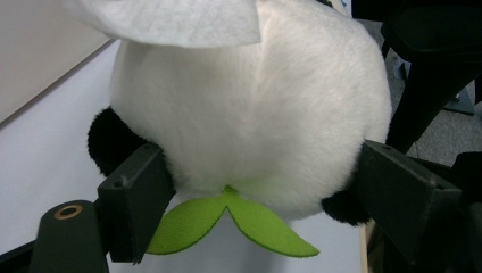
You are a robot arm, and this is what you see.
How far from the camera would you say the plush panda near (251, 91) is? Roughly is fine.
Approximately 3 in
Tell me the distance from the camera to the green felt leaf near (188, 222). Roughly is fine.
Approximately 3 in
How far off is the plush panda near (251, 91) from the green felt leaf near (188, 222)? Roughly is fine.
Approximately 2 in
